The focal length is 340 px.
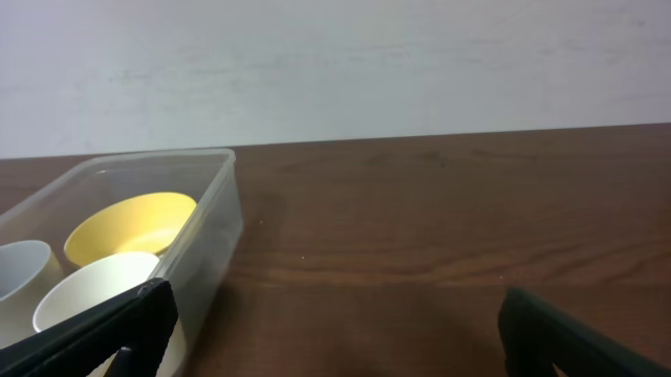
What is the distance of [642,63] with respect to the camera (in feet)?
1.704

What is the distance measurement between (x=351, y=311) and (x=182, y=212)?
201 millimetres

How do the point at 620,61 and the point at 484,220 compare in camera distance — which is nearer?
the point at 484,220

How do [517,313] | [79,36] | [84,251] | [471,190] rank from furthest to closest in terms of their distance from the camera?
[79,36] > [471,190] > [84,251] > [517,313]

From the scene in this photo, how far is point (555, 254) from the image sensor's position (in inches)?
13.15

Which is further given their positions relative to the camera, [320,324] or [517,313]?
[320,324]

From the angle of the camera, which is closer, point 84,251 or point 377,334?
point 377,334

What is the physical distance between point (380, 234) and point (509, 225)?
0.475ft

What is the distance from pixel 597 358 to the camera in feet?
0.198

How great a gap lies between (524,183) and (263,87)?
42.4 cm

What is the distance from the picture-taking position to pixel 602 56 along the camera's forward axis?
51.7 cm

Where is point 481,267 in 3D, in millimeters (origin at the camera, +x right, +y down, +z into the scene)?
(146, 79, 332)

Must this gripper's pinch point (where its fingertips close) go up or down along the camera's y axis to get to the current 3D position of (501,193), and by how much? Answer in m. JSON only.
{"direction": "up", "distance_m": 0.027}

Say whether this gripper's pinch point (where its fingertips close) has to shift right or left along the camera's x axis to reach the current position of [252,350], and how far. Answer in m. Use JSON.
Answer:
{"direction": "left", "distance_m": 0.067}

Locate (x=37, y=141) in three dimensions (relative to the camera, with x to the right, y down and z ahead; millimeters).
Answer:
(-586, -90, 668)

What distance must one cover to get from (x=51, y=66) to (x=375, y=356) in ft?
2.299

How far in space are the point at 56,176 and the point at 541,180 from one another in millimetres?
800

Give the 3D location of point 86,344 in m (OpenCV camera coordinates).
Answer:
(-0.048, 0.031, 0.066)

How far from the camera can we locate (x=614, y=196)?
40.3 centimetres

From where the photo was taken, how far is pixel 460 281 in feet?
1.054

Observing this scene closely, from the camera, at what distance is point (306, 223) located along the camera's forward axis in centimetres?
43.3

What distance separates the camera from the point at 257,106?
59.2 cm

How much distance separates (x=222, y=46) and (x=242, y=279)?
0.378 metres

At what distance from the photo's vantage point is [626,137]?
529 millimetres

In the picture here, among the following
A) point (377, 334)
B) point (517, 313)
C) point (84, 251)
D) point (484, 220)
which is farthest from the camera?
point (484, 220)

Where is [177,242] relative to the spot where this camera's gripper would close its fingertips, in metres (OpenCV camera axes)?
(-0.114, 0.006, 0.155)

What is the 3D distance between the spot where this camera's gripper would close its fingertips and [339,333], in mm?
213
